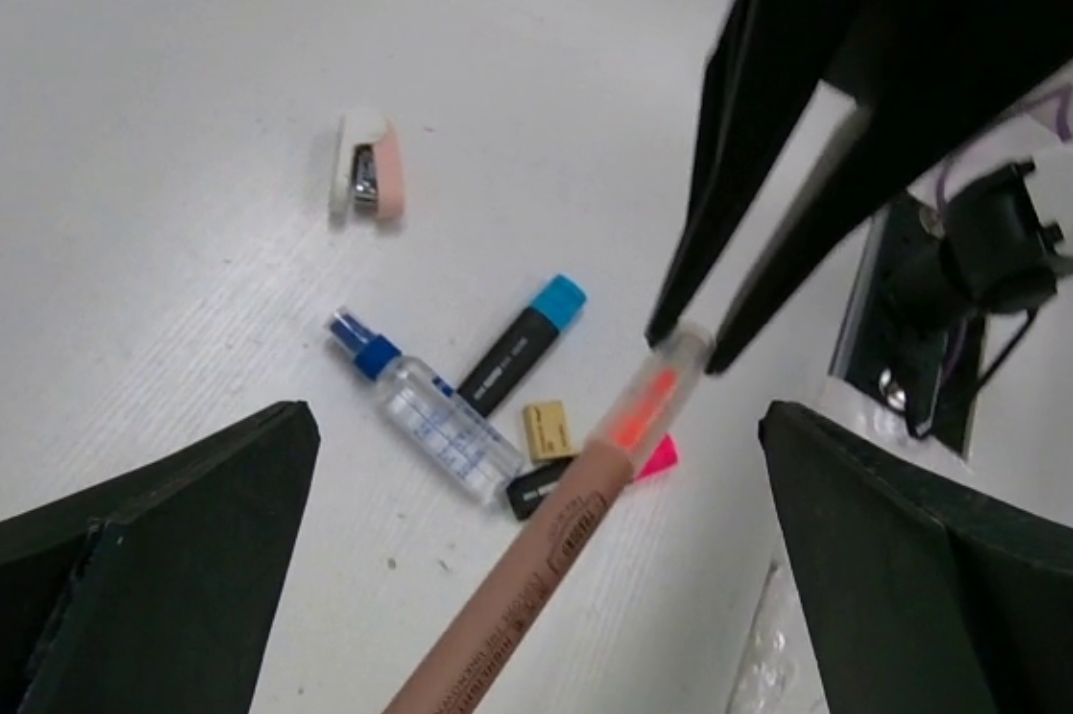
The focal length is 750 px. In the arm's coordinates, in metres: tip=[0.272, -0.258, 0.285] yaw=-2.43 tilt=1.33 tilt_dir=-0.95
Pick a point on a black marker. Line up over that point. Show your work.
Black marker: pixel (517, 352)
Where the gripper would land: (376, 574)
Error right in the image ≈ 0.067 m
Error up in the image ≈ 0.124 m
Image right, in the arm's axes = (cos(yaw), sin(yaw)) = (cos(-2.43), sin(-2.43)) = (-0.757, -0.653)
Image up, in the arm's axes = (-sin(yaw), cos(yaw)) = (0.653, -0.757)
Move = error right * image right + error up * image up = 0.067 * (-0.757, -0.653) + 0.124 * (0.653, -0.757) = (0.030, -0.138) m
Target = tip + move = (0.272, -0.258) + (0.030, -0.138) = (0.302, -0.396) m
Distance to move = sqrt(0.030^2 + (-0.138)^2) = 0.141 m
Lined up before moving (within 0.02 m)? 0.141 >= 0.02, so no
